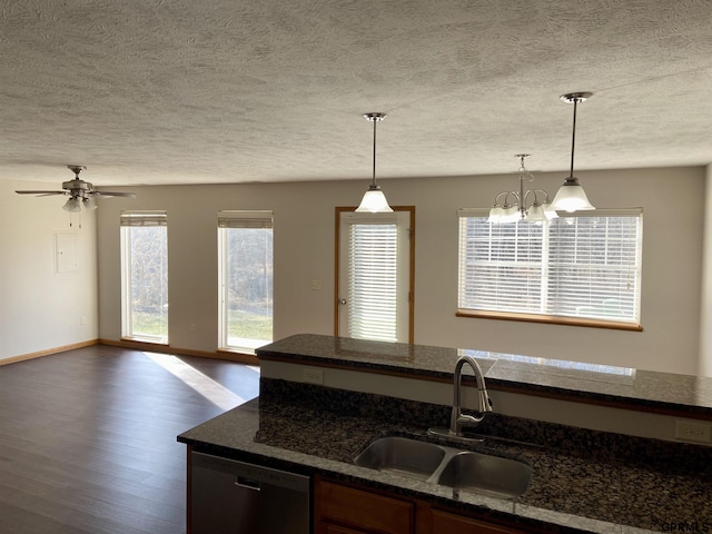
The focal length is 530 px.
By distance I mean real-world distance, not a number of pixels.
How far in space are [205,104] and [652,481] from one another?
2.48 metres

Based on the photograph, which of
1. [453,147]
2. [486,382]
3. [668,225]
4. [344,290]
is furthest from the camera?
[344,290]

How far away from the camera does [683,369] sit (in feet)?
16.0

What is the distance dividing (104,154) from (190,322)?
3.43m

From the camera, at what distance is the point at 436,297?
19.3 feet

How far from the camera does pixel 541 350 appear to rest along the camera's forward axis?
5422mm

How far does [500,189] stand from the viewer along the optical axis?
18.1ft

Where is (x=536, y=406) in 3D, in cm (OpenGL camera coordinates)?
(74, -57, -214)

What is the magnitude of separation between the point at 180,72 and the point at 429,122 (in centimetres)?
144

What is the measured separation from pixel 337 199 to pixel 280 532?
4.69 meters

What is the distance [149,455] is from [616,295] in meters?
4.43

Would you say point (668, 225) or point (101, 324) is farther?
point (101, 324)

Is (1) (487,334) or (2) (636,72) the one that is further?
(1) (487,334)

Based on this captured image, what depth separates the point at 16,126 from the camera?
10.5 ft

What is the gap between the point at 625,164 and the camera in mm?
4633

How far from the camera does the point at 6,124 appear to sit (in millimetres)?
3121

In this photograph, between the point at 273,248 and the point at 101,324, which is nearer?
the point at 273,248

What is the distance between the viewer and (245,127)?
3.18m

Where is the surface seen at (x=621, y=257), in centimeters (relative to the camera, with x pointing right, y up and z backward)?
(257, 9, -509)

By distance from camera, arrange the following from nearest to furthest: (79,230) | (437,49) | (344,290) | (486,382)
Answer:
(437,49) → (486,382) → (344,290) → (79,230)

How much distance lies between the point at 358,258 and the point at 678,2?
4.95m

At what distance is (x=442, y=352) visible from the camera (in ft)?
8.91

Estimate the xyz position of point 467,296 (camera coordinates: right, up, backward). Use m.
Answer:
(1.23, -0.32, -5.77)
